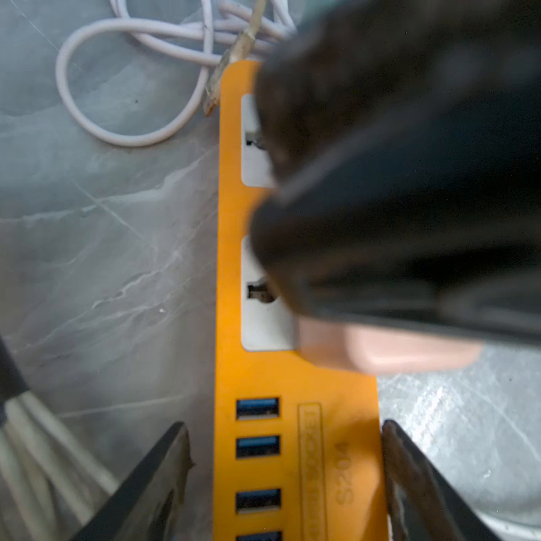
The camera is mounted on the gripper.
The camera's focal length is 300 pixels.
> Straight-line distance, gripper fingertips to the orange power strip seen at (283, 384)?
Approx. 1.8 centimetres.
